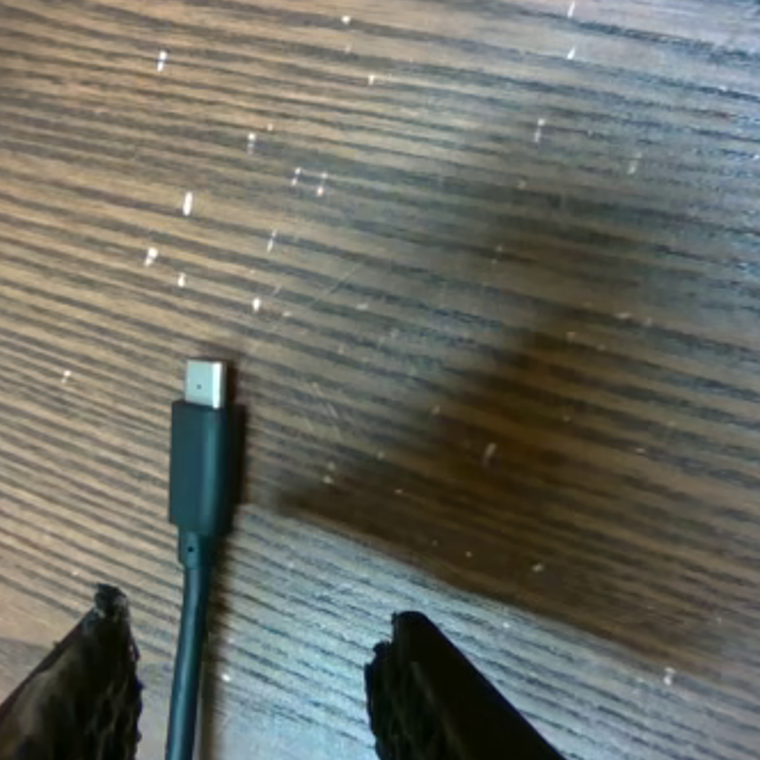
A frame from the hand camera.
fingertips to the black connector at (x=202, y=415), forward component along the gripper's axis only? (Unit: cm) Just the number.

3.2

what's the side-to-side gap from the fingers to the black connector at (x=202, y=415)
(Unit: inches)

left: 0.4

